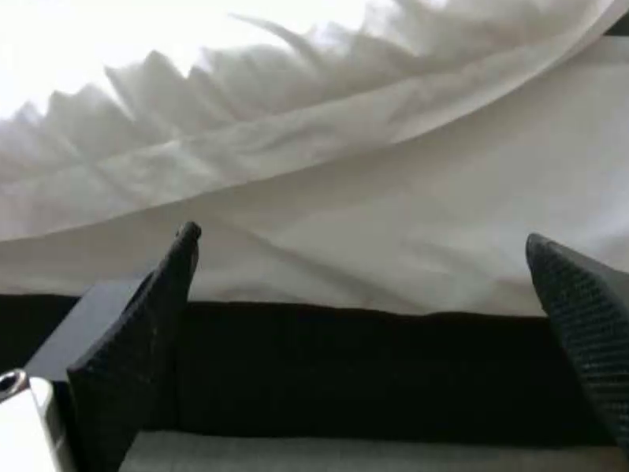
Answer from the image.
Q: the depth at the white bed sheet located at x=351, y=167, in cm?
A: 34cm
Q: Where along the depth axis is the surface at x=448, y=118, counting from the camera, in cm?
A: 32cm
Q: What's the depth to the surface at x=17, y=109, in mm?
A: 324mm
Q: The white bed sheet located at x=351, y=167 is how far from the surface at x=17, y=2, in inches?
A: 13in
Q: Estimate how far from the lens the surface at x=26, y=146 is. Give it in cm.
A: 33cm
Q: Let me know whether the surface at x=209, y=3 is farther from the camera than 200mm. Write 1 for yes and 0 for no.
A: 1
